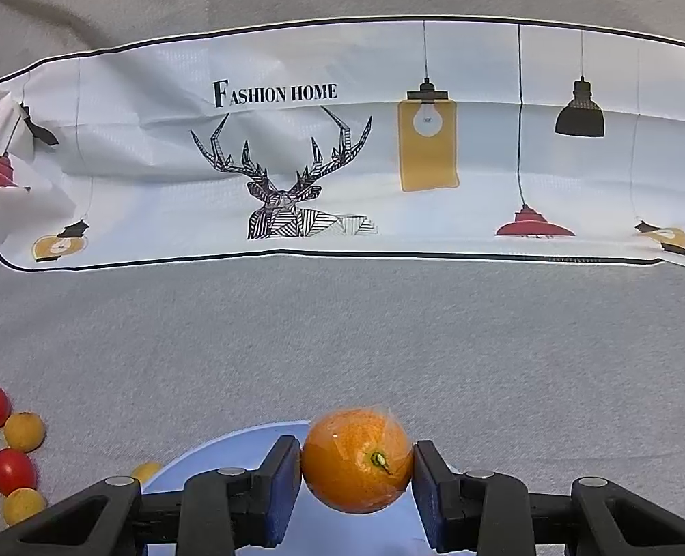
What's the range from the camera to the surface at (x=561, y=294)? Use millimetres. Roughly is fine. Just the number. 392
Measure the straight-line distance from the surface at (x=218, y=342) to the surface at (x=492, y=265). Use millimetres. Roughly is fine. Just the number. 237
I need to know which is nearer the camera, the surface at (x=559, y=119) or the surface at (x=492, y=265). surface at (x=492, y=265)
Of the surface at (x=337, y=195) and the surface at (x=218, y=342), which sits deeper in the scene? surface at (x=337, y=195)
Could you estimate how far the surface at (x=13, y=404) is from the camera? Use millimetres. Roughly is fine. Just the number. 309
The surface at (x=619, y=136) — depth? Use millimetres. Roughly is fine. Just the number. 496
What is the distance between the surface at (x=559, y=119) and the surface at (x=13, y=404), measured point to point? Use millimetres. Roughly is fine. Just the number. 574
